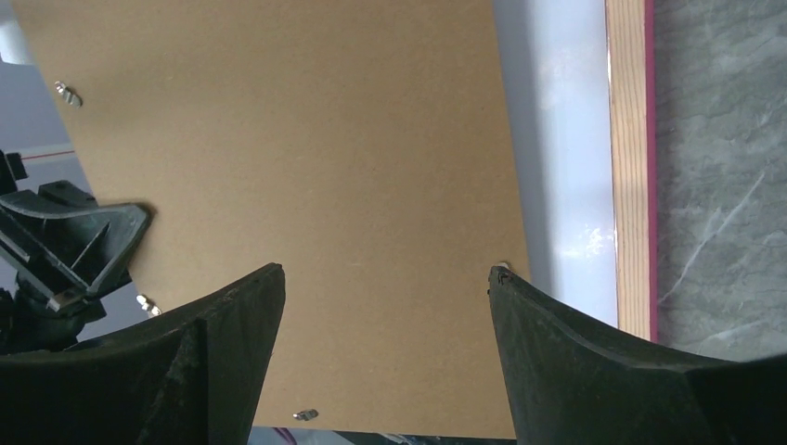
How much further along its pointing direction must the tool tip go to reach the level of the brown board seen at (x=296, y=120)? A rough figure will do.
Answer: Approx. 0.12 m
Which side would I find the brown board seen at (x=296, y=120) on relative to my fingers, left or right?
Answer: Left
